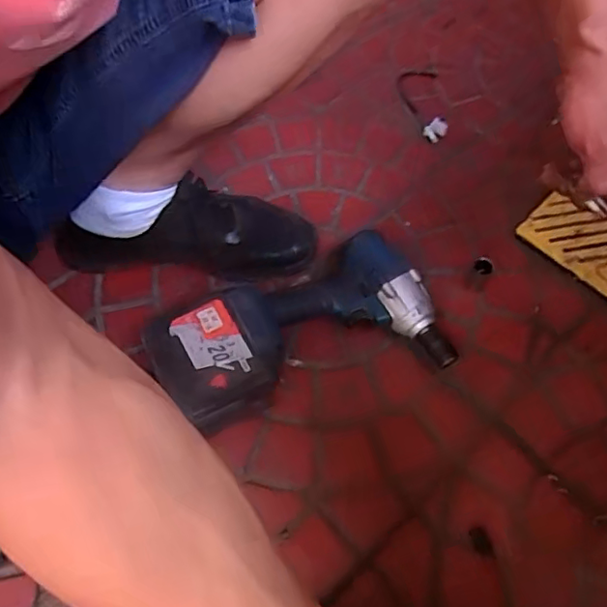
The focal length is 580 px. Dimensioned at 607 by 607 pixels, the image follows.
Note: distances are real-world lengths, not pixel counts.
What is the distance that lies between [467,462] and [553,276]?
246 mm

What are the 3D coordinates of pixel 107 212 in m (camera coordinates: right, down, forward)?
(-0.188, -0.088, 0.557)

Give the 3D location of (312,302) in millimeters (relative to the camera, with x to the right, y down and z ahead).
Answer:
(9, -1, 600)

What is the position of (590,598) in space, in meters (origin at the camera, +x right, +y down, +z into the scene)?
(0.241, 0.249, 0.489)

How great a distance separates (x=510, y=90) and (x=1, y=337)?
0.76 meters

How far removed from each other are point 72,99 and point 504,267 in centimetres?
48.2

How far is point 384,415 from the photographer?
0.58 metres

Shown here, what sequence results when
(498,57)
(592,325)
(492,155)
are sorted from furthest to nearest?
(498,57)
(492,155)
(592,325)

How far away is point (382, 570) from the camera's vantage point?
20.05 inches

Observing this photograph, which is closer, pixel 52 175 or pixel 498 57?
pixel 52 175

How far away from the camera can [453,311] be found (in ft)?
2.11

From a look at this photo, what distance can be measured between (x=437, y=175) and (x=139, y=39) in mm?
462

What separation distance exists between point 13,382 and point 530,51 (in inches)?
31.98

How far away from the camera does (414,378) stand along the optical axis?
23.65 inches

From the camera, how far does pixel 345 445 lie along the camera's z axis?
568 millimetres

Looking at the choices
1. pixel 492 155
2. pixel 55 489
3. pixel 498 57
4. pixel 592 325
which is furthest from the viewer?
pixel 498 57

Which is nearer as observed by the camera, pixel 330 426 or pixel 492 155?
pixel 330 426

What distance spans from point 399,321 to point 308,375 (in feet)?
0.36

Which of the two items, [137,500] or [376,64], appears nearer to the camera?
[137,500]

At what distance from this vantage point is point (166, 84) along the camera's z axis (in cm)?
41.0

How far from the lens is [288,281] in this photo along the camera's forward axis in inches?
25.91

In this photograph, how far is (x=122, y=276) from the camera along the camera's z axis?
64.6 cm

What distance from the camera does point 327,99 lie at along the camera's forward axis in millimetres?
814
